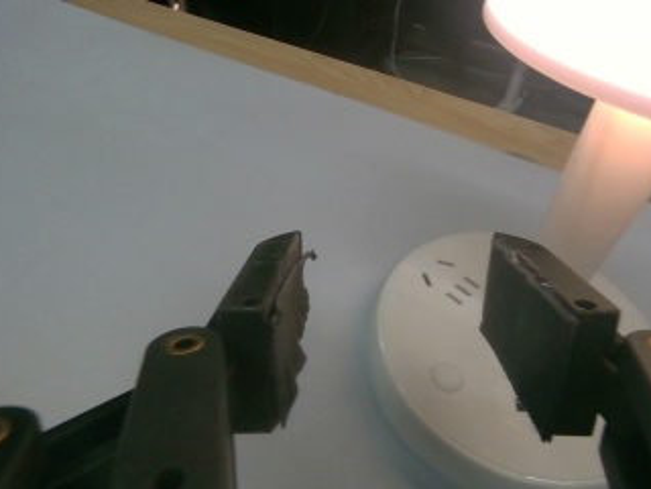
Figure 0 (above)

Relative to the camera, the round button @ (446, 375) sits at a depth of 159 millimetres.
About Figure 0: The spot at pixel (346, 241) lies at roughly 245 millimetres from the camera.
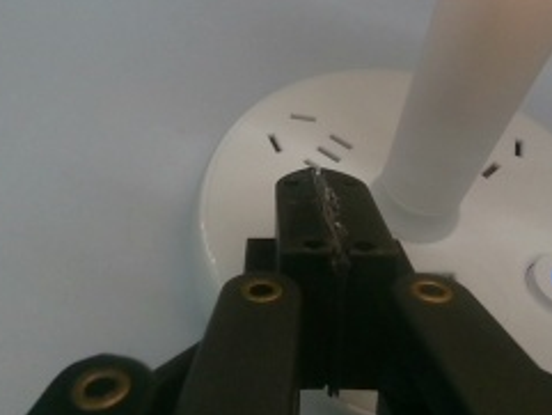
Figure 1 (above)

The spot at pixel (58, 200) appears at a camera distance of 165 millimetres.
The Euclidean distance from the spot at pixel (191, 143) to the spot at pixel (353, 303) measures 120 millimetres.
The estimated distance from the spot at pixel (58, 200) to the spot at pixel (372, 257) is 125 millimetres.
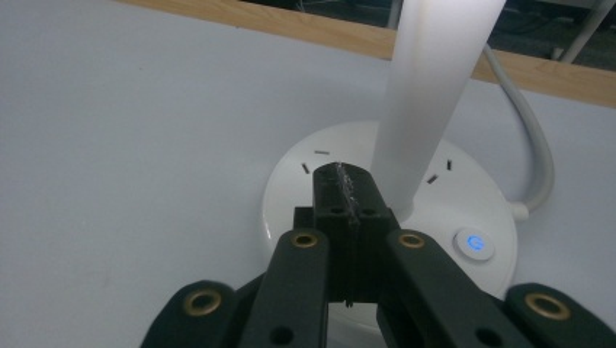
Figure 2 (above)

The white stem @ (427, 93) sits 88 millimetres from the camera.
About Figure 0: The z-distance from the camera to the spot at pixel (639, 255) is 243 millimetres.
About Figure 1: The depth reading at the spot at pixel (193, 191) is 170 millimetres.
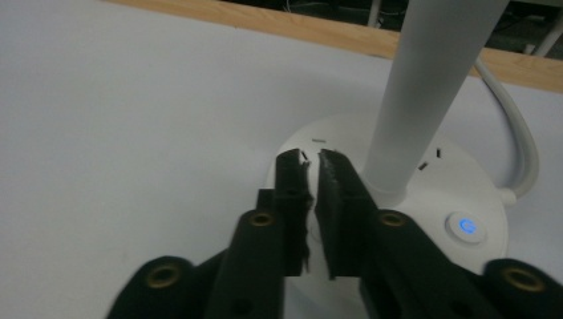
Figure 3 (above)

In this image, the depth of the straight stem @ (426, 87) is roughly 87 millimetres.
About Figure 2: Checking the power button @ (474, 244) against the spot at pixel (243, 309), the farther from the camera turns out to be the power button @ (474, 244).
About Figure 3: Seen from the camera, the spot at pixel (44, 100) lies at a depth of 238 millimetres.
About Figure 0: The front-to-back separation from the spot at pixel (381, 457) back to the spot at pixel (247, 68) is 212 millimetres.
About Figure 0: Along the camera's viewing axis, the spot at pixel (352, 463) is 166 millimetres out.
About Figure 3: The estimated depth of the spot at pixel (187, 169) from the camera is 190 millimetres.
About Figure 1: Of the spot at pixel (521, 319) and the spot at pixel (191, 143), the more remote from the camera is the spot at pixel (191, 143).
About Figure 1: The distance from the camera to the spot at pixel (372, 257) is 75 millimetres.
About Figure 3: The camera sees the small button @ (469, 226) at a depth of 127 millimetres.
